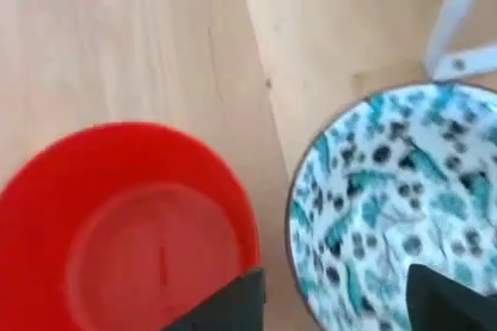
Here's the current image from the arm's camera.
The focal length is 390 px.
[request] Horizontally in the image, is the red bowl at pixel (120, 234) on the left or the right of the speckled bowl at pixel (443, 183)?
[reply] Left
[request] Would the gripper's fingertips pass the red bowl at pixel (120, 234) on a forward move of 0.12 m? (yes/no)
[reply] Yes
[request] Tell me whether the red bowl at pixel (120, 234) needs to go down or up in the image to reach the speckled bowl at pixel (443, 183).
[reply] Up
